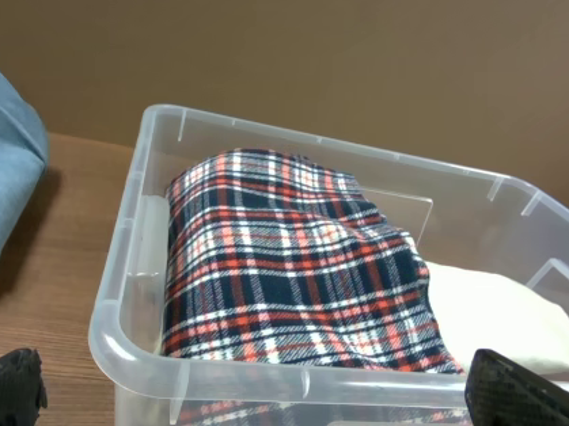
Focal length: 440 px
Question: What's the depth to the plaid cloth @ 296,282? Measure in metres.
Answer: The depth is 0.260 m.

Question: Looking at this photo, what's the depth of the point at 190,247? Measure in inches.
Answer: Estimated at 10.7 in.

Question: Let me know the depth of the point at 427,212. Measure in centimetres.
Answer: Somewhere near 45.8 cm.

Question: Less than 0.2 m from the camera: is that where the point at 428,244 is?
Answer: no

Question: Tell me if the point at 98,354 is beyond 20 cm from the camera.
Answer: no

